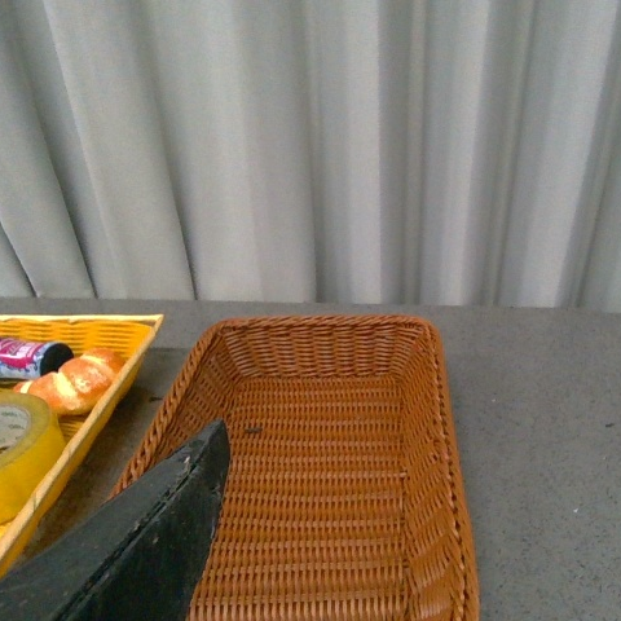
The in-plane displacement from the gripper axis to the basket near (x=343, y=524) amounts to 4.4 cm to the left and 27.3 cm down.
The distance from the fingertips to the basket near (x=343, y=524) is 33.6 cm.
